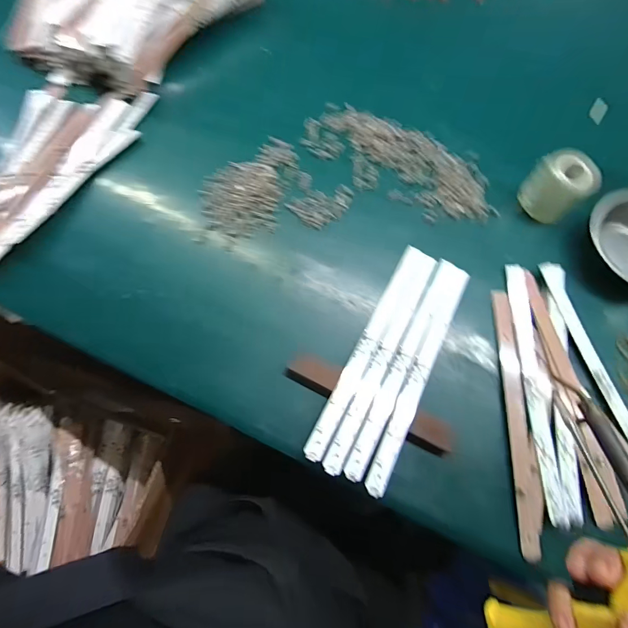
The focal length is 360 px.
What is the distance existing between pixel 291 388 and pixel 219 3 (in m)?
0.59

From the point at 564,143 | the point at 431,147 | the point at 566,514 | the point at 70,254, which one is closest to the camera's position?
the point at 566,514

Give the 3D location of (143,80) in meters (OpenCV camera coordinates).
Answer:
(-0.252, -0.344, 0.531)

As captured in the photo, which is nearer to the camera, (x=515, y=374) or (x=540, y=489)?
(x=540, y=489)

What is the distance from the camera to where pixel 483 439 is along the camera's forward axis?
1.324ft

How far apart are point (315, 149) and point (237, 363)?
12.56 inches

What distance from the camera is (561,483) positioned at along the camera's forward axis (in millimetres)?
380

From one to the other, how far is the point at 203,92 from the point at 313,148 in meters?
0.23

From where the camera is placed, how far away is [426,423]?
40.7cm

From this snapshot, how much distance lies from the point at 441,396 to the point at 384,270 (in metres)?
0.17

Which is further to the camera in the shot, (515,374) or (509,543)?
(515,374)

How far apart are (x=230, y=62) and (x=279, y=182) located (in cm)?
27.4

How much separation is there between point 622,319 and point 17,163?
0.82 metres

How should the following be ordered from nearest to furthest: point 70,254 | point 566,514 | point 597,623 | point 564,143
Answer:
1. point 597,623
2. point 566,514
3. point 70,254
4. point 564,143

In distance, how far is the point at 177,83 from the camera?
562 millimetres

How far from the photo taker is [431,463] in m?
0.40

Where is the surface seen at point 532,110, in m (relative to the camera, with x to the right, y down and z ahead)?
(0.372, -0.346, 0.613)

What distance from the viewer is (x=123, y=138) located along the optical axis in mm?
505

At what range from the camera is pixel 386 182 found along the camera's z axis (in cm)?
49.8

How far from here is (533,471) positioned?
385mm

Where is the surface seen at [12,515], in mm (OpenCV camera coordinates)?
(-553, 369, 659)

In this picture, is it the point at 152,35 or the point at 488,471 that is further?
the point at 152,35

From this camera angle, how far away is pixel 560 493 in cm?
37.6
